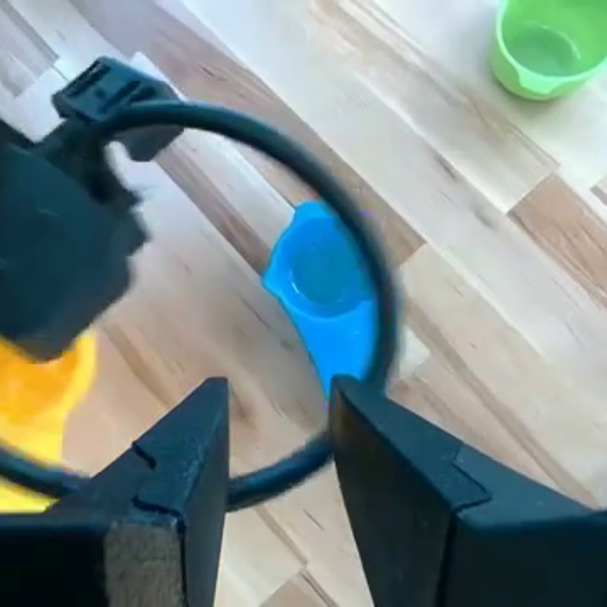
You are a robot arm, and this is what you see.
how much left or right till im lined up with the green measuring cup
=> I'd say 18.5 cm to the right.
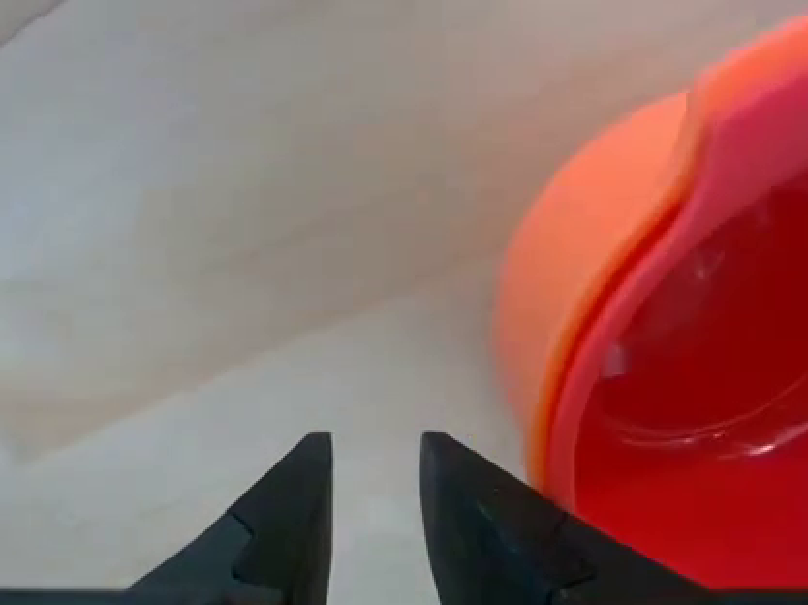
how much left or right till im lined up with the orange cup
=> I'd say 6.8 cm to the right.
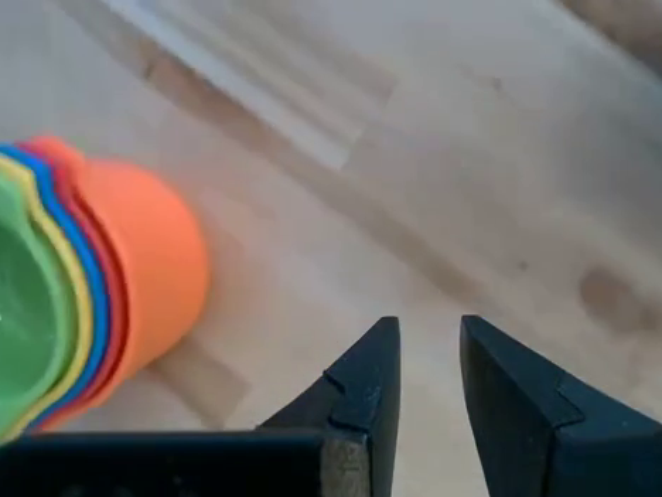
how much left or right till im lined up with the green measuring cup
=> I'd say 13.8 cm to the left.
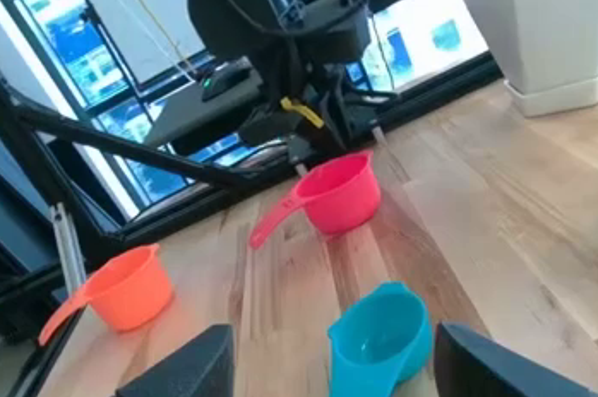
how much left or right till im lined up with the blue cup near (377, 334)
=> I'd say 4.5 cm to the right.
